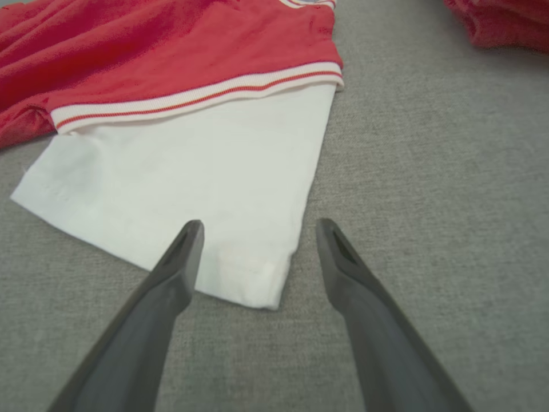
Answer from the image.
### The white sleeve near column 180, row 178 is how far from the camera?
It's about 13.7cm away.

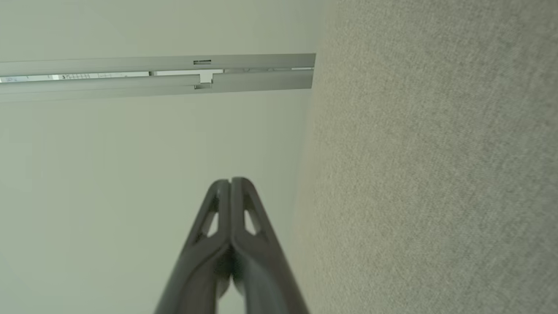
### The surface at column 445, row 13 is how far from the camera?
It's about 19.8cm away.

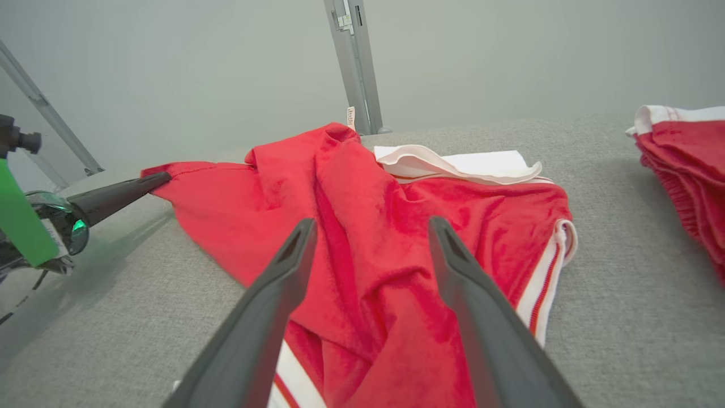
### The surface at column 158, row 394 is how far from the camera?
It's about 15.6cm away.

